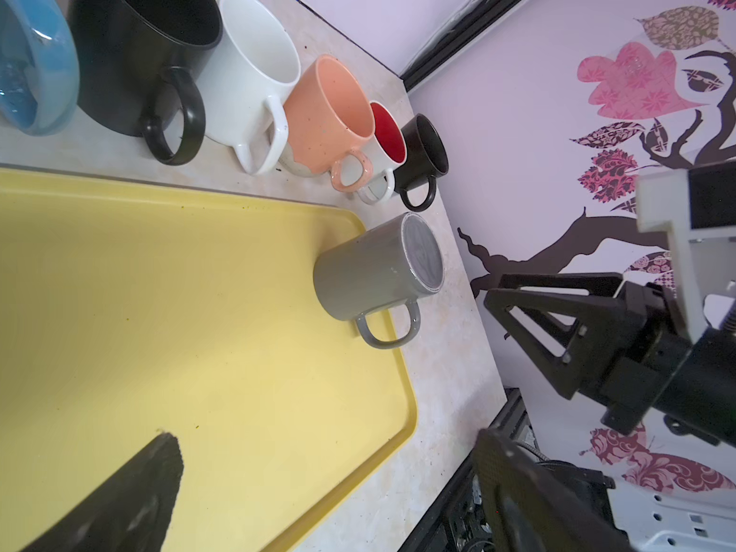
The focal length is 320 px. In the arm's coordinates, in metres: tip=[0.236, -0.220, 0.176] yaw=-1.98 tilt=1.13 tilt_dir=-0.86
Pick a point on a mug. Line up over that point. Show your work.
Mug: at (368, 276)
Where the gripper would land: (147, 453)
Gap right in the picture ≈ 0.139 m
Gap up in the picture ≈ 0.135 m
Picture right, in the arm's axes = (cos(yaw), sin(yaw)) = (cos(-1.98), sin(-1.98)) = (-0.398, -0.917)
Picture up, in the arm's axes = (-sin(yaw), cos(yaw)) = (0.917, -0.398)
Move = gap right × picture right + gap up × picture up = 0.139 × (-0.398, -0.917) + 0.135 × (0.917, -0.398) = (0.068, -0.181) m
Goal = tip + move = (0.236, -0.220) + (0.068, -0.181) = (0.304, -0.401) m
Length of the move = √(0.068² + (-0.181)²) = 0.193 m
Lined up to begin with (within 0.02 m)? 0.193 ≥ 0.02, so no
